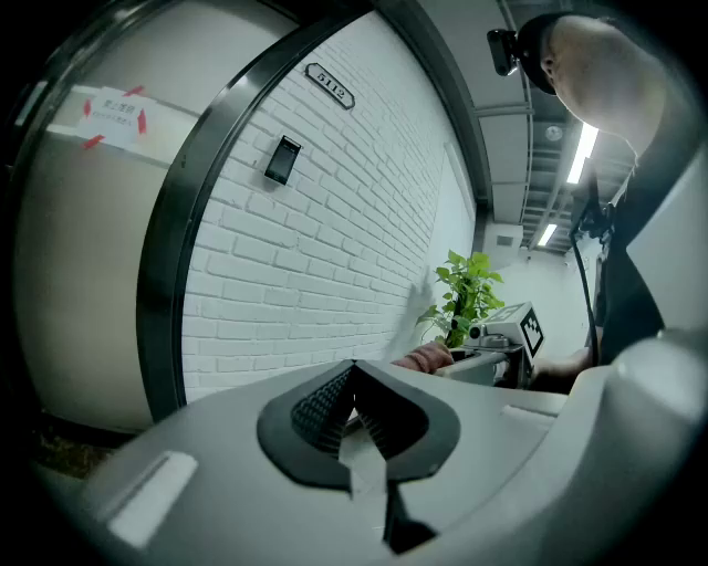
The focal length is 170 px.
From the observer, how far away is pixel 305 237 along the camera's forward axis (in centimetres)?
55.9

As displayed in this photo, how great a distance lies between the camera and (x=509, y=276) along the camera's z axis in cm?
277.0

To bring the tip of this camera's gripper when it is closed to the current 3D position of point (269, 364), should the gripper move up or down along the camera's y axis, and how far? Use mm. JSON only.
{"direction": "down", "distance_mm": 255}

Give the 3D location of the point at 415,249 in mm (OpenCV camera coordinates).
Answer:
(438, -231, 1150)

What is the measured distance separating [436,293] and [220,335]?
5.972 ft

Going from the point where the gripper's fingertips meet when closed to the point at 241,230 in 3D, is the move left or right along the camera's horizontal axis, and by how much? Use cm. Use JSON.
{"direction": "left", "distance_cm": 32.8}

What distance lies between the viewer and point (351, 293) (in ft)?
2.55

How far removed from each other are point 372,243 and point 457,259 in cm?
89.8

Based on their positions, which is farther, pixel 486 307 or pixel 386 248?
pixel 486 307

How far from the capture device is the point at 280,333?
0.56m

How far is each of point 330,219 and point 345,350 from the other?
64.4cm

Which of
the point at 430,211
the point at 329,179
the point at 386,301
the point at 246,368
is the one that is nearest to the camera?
the point at 246,368

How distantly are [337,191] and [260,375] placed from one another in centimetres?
75.9

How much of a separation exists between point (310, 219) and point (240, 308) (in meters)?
0.37

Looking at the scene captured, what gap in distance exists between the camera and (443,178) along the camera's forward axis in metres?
1.36

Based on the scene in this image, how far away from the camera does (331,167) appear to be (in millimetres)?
563

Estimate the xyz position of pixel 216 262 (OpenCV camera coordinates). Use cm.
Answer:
(-37.7, -5.1, 37.8)

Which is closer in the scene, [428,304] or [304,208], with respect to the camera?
[304,208]

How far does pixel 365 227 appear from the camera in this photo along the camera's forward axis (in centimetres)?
75.6

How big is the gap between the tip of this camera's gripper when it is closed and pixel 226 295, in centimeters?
48.4

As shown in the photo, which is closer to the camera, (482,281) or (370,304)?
(370,304)

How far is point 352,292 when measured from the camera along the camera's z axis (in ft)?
2.55

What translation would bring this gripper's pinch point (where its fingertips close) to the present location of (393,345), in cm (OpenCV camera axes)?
(28.9, 44.0, 110.3)

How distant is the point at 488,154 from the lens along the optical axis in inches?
58.83

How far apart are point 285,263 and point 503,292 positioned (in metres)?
4.09

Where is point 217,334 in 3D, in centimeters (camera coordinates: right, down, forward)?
(-41.0, 16.0, 40.5)

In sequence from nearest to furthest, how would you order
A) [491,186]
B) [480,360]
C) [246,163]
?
[480,360] → [246,163] → [491,186]
